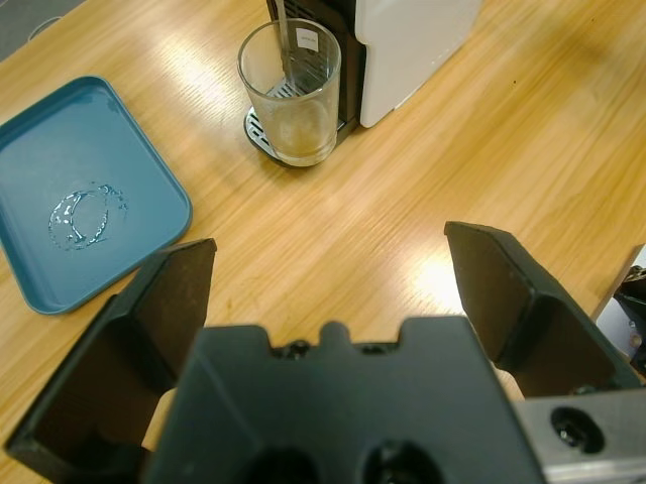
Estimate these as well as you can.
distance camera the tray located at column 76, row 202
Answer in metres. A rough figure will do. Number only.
0.30
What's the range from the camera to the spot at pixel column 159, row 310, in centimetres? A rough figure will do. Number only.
8
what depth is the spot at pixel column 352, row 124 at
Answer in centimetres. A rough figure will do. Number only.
30
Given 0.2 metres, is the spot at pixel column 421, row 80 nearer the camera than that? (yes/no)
no
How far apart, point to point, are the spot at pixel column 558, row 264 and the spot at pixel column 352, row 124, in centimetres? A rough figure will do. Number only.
24
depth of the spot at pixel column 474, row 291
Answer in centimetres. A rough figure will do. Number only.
10
